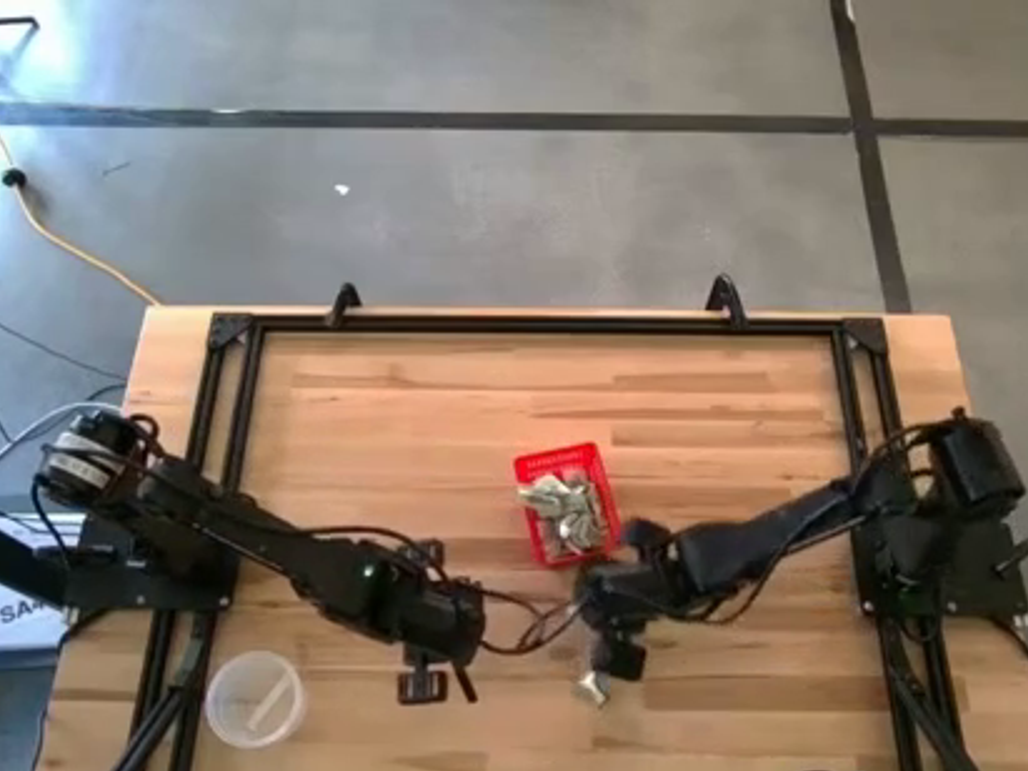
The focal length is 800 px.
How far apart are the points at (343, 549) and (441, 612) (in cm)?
10.9
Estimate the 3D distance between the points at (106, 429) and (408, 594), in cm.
30.5
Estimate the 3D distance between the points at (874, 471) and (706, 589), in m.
0.188
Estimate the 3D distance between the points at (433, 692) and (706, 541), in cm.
33.3
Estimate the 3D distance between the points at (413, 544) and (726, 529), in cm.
35.9
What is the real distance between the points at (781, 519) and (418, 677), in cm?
41.8
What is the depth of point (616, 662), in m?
0.887
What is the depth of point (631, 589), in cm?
78.3
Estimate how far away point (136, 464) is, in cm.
72.2
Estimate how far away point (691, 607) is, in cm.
77.4
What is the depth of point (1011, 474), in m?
0.669
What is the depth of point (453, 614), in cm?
74.9
